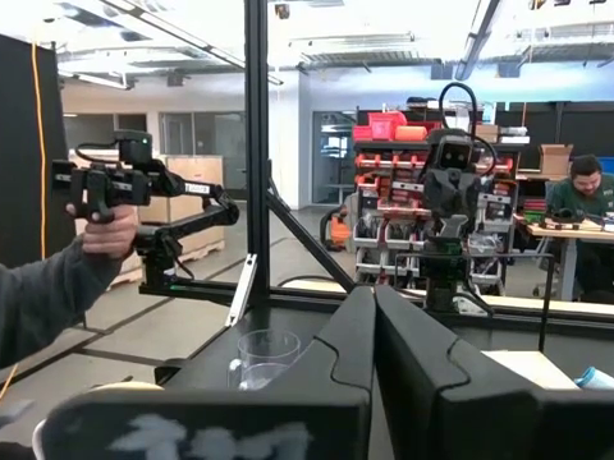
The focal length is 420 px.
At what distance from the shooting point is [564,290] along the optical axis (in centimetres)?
235.8

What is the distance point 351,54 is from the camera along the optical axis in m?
4.936

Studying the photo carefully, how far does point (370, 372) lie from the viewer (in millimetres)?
62

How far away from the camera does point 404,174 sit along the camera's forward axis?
7.581ft

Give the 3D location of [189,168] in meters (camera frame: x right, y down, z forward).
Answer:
(-1.033, -0.550, 3.763)

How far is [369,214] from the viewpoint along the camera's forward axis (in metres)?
2.370

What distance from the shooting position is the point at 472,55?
451.8 cm

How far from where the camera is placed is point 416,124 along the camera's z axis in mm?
2415

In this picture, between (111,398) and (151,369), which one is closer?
(111,398)

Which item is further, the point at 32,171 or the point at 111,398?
the point at 32,171

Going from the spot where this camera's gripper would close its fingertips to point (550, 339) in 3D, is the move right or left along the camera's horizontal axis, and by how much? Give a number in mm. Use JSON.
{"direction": "right", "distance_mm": 384}

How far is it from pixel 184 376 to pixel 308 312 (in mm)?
283

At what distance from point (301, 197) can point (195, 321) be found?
8.453 ft

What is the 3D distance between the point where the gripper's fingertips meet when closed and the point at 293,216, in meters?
0.681

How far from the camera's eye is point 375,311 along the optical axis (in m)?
0.087

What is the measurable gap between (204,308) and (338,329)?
3137 mm

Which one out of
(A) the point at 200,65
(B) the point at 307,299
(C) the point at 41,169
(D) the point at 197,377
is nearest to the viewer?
(D) the point at 197,377

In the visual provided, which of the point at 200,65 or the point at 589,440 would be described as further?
the point at 200,65

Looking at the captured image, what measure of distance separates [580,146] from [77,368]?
4.518 m

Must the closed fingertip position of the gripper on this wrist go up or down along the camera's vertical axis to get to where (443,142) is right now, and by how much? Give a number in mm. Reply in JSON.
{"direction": "up", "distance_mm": 150}

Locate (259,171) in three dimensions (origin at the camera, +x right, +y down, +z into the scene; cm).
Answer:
(-8.8, -10.8, 78.0)

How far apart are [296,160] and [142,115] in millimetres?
1876

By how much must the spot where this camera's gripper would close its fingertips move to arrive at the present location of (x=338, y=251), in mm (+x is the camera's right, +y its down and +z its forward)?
(299, 190, 3991)

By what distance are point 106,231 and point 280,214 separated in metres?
0.304

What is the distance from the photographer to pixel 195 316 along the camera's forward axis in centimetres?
292.7

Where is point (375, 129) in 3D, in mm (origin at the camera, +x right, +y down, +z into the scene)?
(408, -592, 2445)

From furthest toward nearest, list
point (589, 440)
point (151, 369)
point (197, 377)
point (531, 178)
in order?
point (531, 178) > point (151, 369) > point (197, 377) > point (589, 440)
